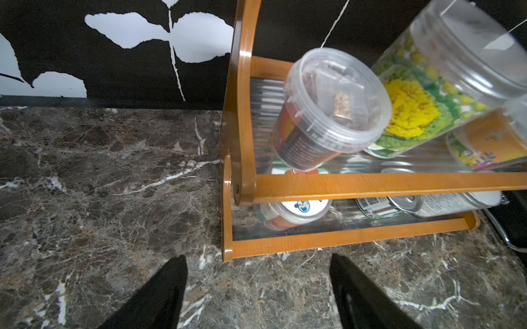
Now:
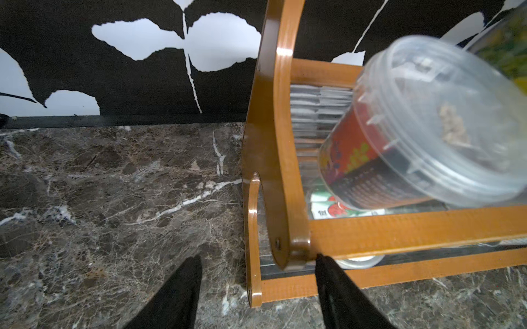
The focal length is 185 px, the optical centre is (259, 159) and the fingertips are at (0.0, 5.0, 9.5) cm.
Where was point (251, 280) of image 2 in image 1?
[224, 238]
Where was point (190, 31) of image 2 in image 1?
[175, 26]
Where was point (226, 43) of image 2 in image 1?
[207, 39]
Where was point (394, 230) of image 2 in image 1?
[320, 182]
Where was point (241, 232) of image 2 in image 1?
[217, 204]
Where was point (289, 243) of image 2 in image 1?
[241, 187]
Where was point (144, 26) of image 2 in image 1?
[133, 19]
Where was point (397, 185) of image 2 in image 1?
[309, 143]
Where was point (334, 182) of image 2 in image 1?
[279, 148]
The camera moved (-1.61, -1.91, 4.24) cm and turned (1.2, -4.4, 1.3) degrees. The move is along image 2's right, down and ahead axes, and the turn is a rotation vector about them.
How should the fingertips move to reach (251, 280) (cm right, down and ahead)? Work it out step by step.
Match in image 1: (224, 238)
Lens distortion: small
With the camera's turn undone = (224, 238) rotated by (-1.2, 4.4, -1.3) degrees = (240, 242)
Disparity in y = 242 − 280 = -38 px
Pixels from centre = 242 − 159 = 83 px
Depth = (focal length × move down − pixels from centre × move ahead) ÷ disparity = (185 × (-1.91) − 83 × 4.24) ÷ (-38) = (-353.35 − 351.92) ÷ (-38) = -705.27 ÷ (-38) = 18.6 cm
Right of the camera ≈ -0.8 cm
Down from the camera ≈ 11.4 cm
Offset = (right, down, depth) − fingertips = (-0.8, 11.4, 18.6) − (0.0, 5.0, 9.5) = (-0.8, 6.4, 9.1) cm
Is that point where the fingertips would close? no
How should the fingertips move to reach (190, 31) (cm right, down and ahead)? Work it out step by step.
Match in image 1: (175, 26)
Lens distortion: small
With the camera's turn undone = (175, 26) rotated by (-1.2, 4.4, -1.3) degrees = (190, 37)
Disparity in y = 37 − 31 = 6 px, too small to triangulate
Depth ≈ 21.3 cm
Right of the camera ≈ -7.8 cm
Down from the camera ≈ -13.9 cm
Offset = (right, down, depth) − fingertips = (-7.8, -13.9, 21.3) − (0.0, 5.0, 9.5) = (-7.8, -18.9, 11.8) cm
Is that point where the fingertips would close? no
